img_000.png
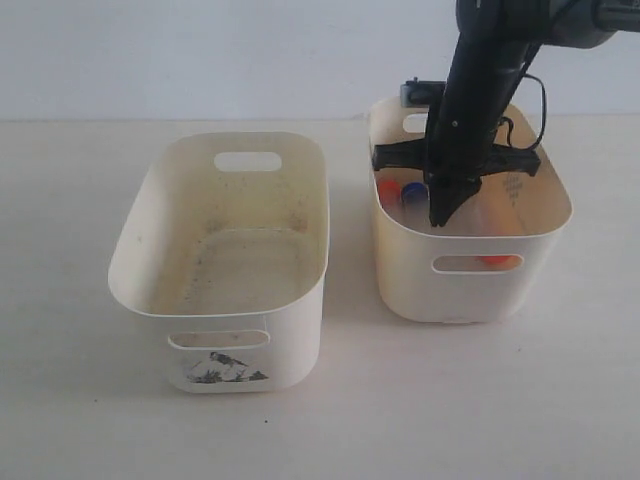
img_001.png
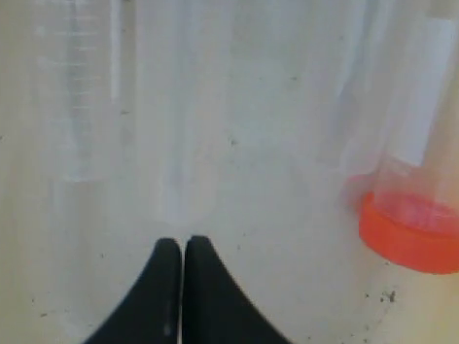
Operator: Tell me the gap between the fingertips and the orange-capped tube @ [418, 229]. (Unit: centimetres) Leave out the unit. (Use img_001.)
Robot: 8.0
